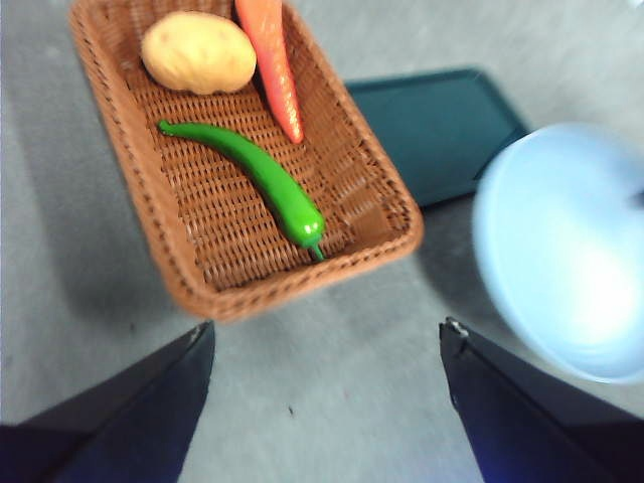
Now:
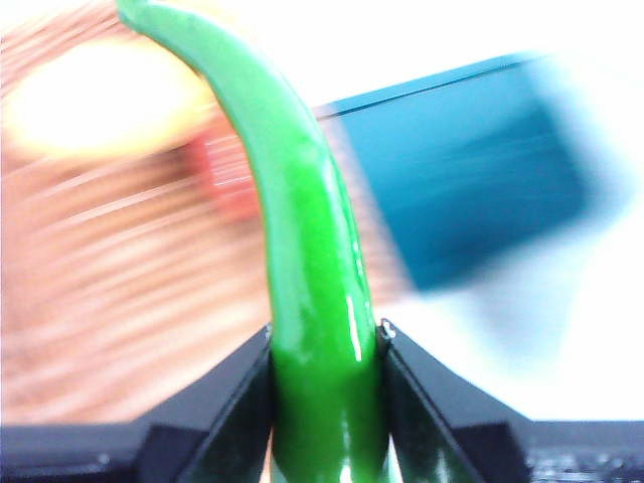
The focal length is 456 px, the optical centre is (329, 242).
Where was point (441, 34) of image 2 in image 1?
[430, 48]
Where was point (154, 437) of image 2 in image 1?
on the gripper
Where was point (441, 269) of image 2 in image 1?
[442, 193]
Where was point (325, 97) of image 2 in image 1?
[353, 77]
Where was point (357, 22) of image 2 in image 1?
[372, 34]
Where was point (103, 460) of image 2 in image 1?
on the gripper
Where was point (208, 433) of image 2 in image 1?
on the gripper
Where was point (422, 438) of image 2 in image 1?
on the gripper
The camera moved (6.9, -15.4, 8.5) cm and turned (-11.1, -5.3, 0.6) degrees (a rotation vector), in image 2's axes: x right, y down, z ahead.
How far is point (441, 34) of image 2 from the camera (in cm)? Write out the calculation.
Same point in image 1: (430, 48)
Lens distortion: small
Corrected for the turn = (430, 48) rotated by (11.1, 5.3, -0.6) degrees = (487, -76)
Disparity in y = -76 - 34 = -110 px
Pixels from centre = -76 - 242 = -318 px
Depth = (focal length * move down - pixels from centre * move ahead) / disparity = (456 * (-15.4) - (-318) * 8.5) / (-110) = (-7022.4 - (-2703)) / (-110) = -4319.4 / (-110) = 39.3 cm
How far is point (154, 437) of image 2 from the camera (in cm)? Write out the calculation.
Same point in image 1: it moves with the camera, so can't triangulate
Depth by eye ~ 7.1 cm
